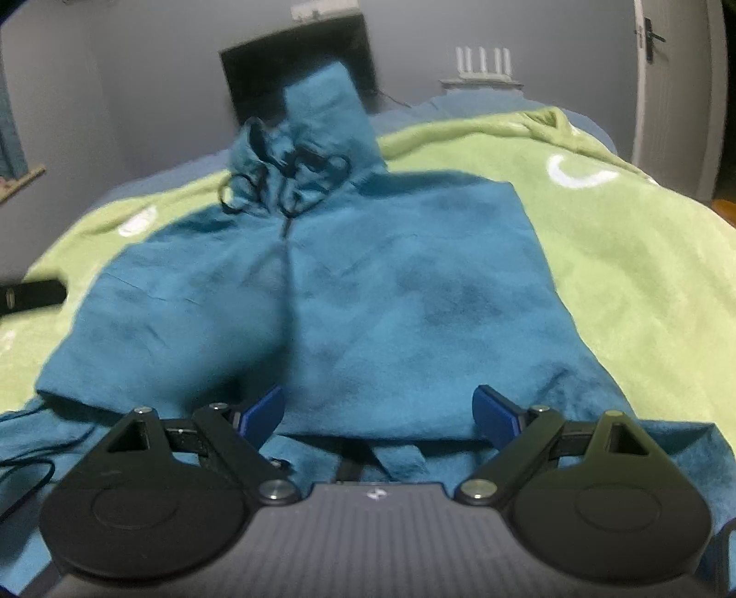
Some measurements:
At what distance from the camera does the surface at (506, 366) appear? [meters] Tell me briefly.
About 0.20 meters.
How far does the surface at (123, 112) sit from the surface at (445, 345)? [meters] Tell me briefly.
I get 2.70 meters.
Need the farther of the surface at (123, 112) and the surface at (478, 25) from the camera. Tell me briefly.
It's the surface at (123, 112).
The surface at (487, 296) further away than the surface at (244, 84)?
no
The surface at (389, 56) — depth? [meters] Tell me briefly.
1.48 meters, roughly.
